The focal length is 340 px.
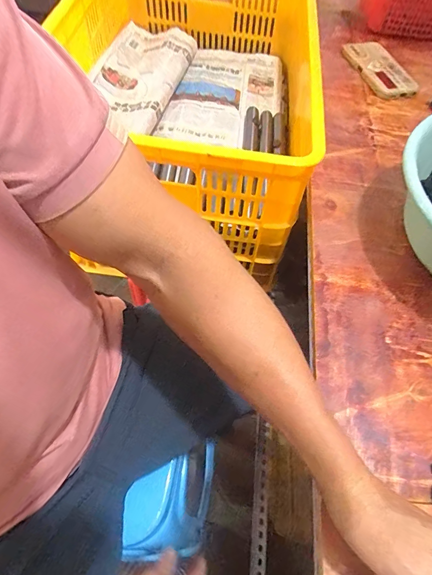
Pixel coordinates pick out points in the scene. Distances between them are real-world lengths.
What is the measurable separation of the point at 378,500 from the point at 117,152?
30.4cm

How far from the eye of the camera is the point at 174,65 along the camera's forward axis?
0.776 m

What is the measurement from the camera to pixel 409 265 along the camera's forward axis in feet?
1.372

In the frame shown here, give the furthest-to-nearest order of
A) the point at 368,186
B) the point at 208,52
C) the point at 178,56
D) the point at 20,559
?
the point at 208,52 → the point at 178,56 → the point at 368,186 → the point at 20,559

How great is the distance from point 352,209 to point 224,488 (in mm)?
752

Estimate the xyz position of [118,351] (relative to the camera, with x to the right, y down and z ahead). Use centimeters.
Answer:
(-11.6, 8.1, 41.9)

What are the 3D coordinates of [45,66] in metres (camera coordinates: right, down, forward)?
(-0.095, -0.124, 0.218)

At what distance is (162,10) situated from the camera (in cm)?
84.3

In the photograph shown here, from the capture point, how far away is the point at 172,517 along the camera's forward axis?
51.5 cm

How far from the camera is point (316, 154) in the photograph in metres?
0.451

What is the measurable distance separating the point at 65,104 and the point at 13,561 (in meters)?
0.420

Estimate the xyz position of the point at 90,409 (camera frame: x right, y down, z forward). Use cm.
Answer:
(-13.5, 13.6, 37.3)

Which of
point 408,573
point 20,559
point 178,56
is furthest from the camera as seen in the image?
point 178,56

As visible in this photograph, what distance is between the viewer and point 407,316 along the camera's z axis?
38.1cm

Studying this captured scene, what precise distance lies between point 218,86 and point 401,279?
62.5 cm

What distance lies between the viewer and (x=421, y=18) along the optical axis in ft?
2.590

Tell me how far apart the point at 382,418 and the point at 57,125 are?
1.170 ft

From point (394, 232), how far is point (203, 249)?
30.1cm

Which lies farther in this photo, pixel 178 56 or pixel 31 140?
pixel 178 56

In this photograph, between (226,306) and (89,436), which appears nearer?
(226,306)

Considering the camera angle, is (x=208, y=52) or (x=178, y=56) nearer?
(x=178, y=56)

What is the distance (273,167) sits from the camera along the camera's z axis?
450 mm

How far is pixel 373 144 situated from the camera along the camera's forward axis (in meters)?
0.550
